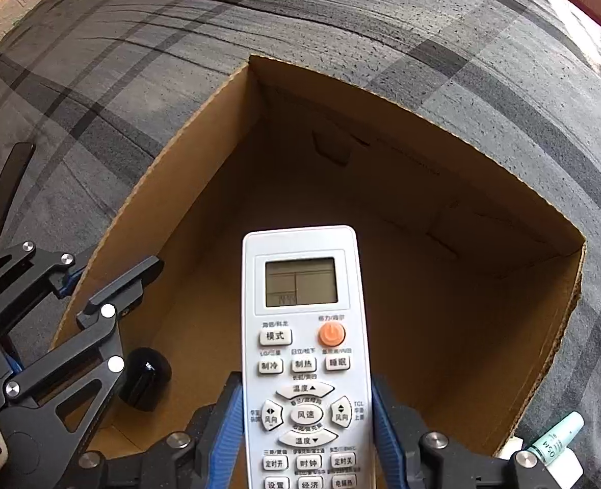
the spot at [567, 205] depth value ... 23cm
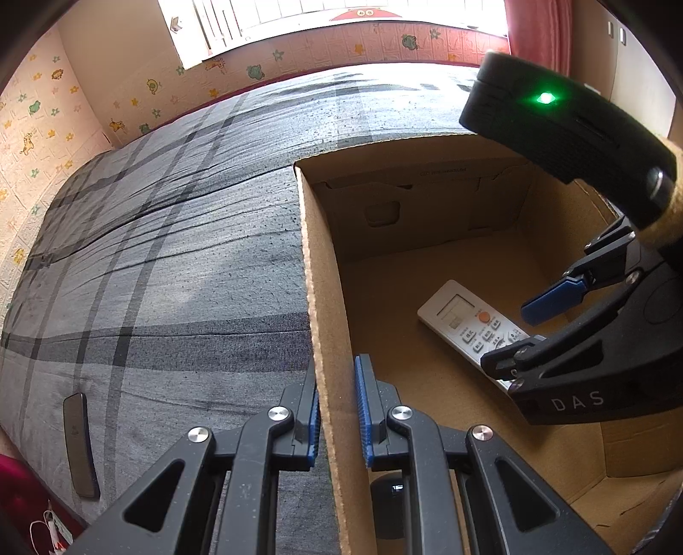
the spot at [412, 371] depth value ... 19cm
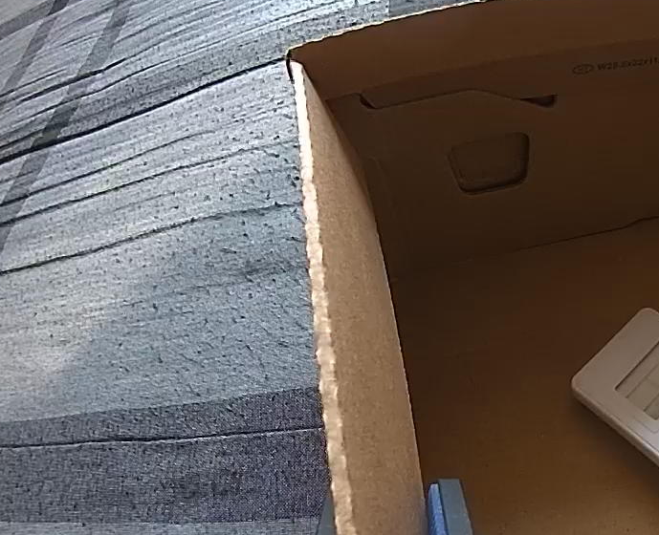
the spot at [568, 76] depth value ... 18cm
